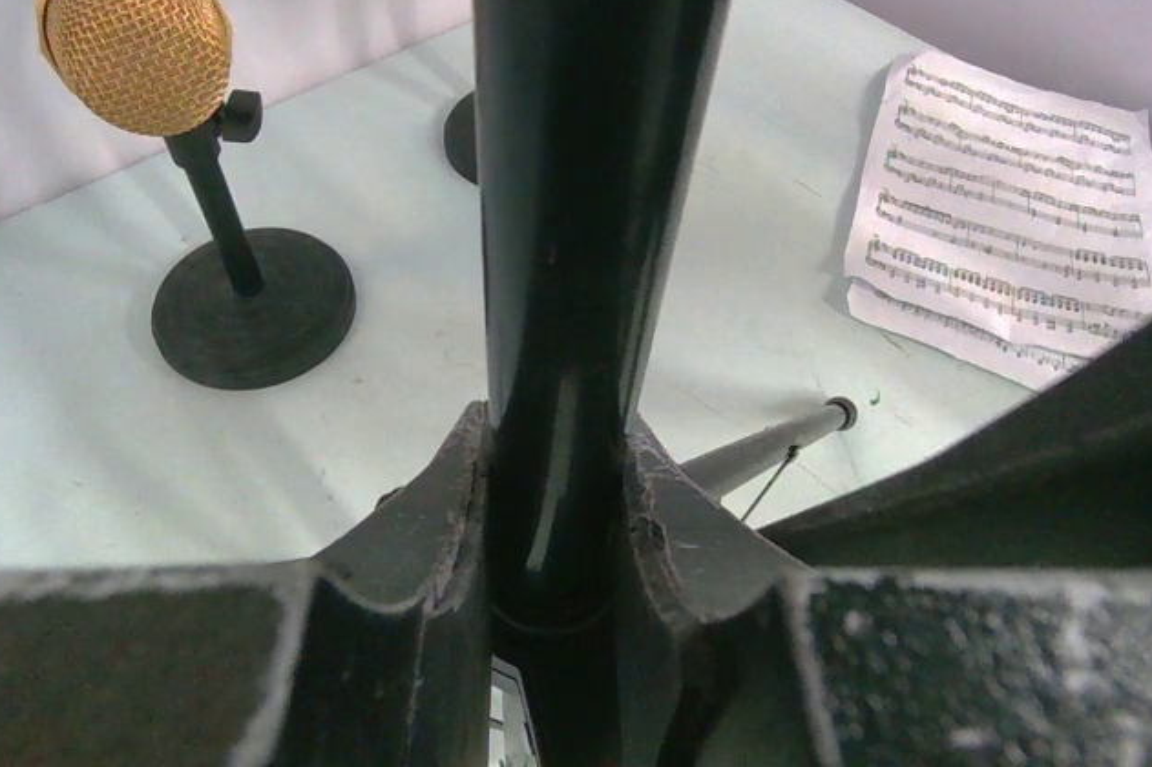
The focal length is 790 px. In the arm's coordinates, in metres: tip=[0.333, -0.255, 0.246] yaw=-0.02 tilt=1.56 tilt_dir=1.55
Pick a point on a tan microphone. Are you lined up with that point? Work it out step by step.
Tan microphone: at (130, 13)
Where the gripper would land, going straight down: (539, 724)
Error right in the picture ≈ -0.118 m
Error up in the picture ≈ 0.117 m
Picture right, in the arm's axes = (cos(yaw), sin(yaw)) = (cos(-0.02), sin(-0.02)) = (1.000, -0.020)
Picture up, in the arm's axes = (-sin(yaw), cos(yaw)) = (0.020, 1.000)
Move = error right · picture right + error up · picture up = -0.118 · (1.000, -0.020) + 0.117 · (0.020, 1.000) = (-0.116, 0.119) m
Goal = tip + move = (0.333, -0.255) + (-0.116, 0.119) = (0.217, -0.136) m
Length of the move = √((-0.116)² + 0.119²) = 0.166 m
Lined up (within 0.02 m)? 0.166 ≥ 0.02, so no
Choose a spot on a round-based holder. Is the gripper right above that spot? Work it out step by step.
Round-based holder: at (241, 342)
Where the gripper would land, going straight down: (539, 724)
Error right in the picture ≈ -0.170 m
Error up in the picture ≈ 0.187 m
Picture right, in the arm's axes = (cos(yaw), sin(yaw)) = (cos(-0.02), sin(-0.02)) = (1.000, -0.020)
Picture up, in the arm's axes = (-sin(yaw), cos(yaw)) = (0.020, 1.000)
Move = error right · picture right + error up · picture up = -0.170 · (1.000, -0.020) + 0.187 · (0.020, 1.000) = (-0.166, 0.190) m
Goal = tip + move = (0.333, -0.255) + (-0.166, 0.190) = (0.167, -0.065) m
Length of the move = √((-0.166)² + 0.190²) = 0.252 m
Lined up (within 0.02 m)? 0.252 ≥ 0.02, so no
